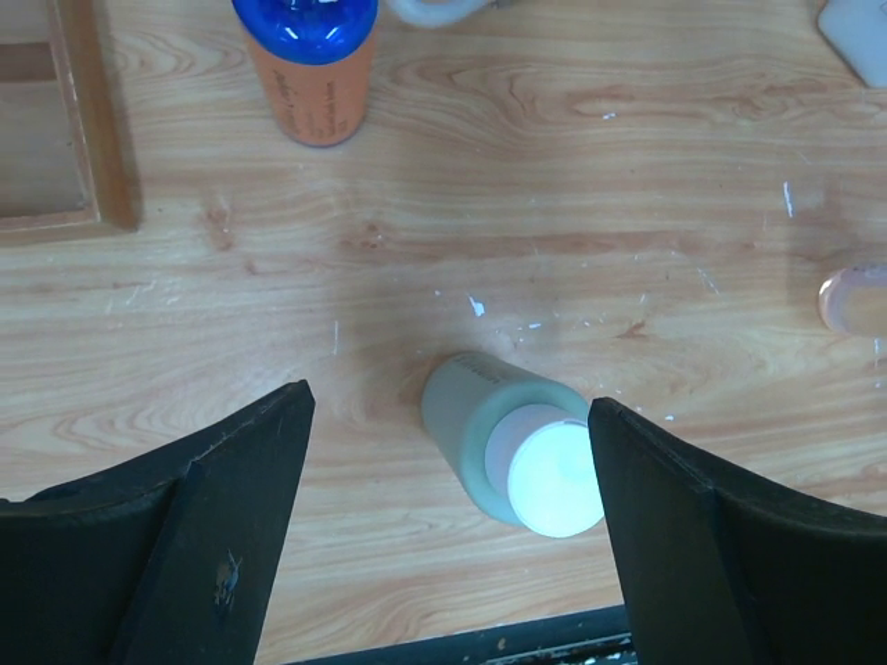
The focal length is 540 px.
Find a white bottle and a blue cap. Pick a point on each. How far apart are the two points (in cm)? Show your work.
White bottle: pixel (509, 428), depth ≈ 22.0 cm
Blue cap: pixel (302, 31), depth ≈ 19.7 cm
Gap in the image plane ≈ 16.9 cm
Depth gap = 22.0 - 19.7 = 2.3 cm
Total distance = sqrt(gap in the image plane^2 + depth gap^2) = sqrt(16.9^2 + 2.3^2) = 17.1 cm
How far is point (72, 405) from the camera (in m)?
0.313
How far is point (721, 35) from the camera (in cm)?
38.1
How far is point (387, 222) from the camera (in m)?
0.343
